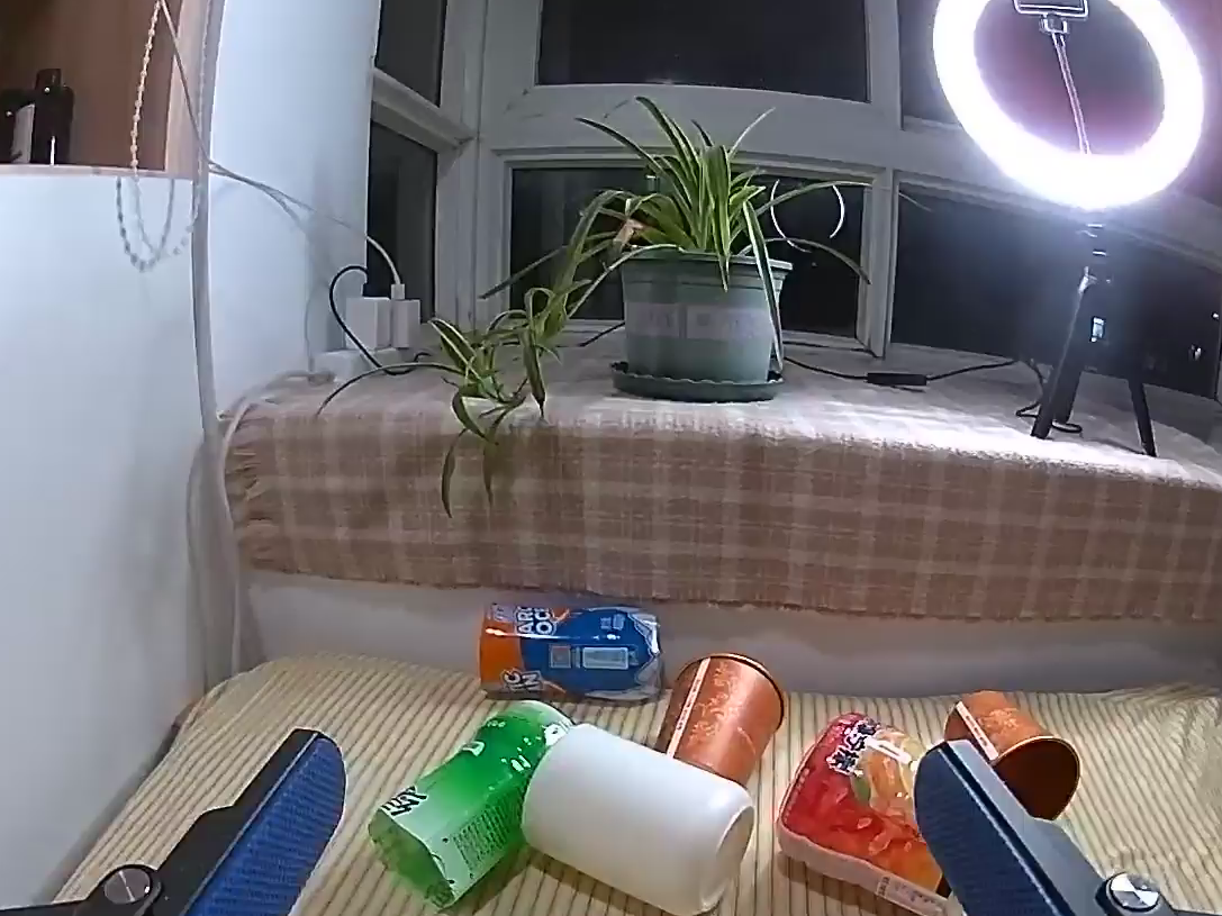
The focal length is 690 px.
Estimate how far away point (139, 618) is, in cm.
41.6
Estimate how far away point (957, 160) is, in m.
0.978
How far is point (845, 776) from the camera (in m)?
0.299
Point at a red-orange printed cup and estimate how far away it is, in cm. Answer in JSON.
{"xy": [868, 807], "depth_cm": 28.8}
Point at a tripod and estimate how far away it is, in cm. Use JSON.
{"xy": [1070, 71], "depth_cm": 40.0}
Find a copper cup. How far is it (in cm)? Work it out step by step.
Position in the image: (722, 717)
Edge pixels: (671, 692), (774, 733)
Span in the image = √((774 - 671)² + (733 - 692)²) = 111 px
True span ≈ 6.5 cm
Depth = focal length · true span / span in the image = 690 · 6.5 / 111 = 40.4 cm
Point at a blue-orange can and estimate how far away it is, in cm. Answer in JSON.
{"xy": [570, 652], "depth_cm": 46.2}
